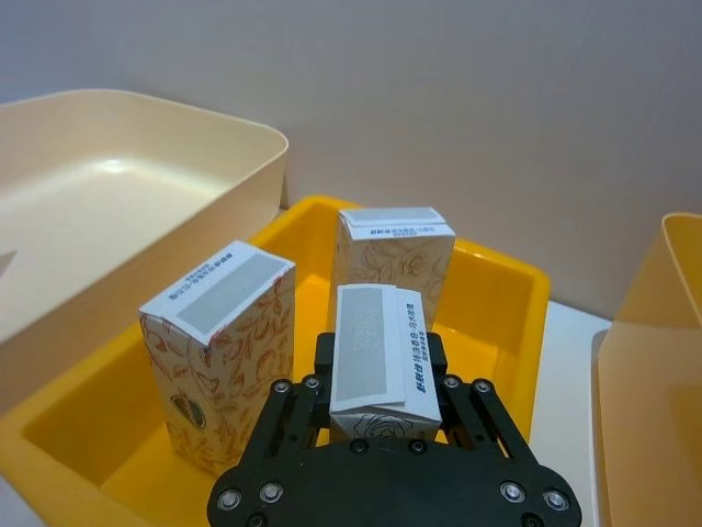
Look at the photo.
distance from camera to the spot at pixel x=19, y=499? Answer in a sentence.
It's about 19.8 cm away.
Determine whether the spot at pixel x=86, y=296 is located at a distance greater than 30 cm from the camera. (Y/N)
N
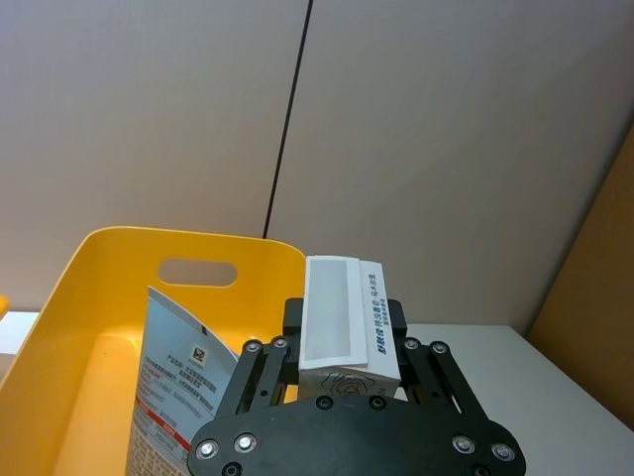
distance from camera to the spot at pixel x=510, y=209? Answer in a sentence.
It's about 51.1 cm away.
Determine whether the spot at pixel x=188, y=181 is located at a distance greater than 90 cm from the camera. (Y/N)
N
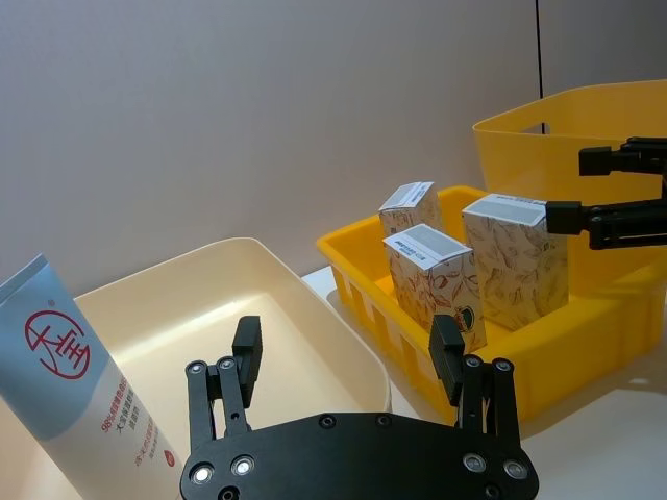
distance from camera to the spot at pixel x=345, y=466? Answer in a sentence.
It's about 11.2 cm away.
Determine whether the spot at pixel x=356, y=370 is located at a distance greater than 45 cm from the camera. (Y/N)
N
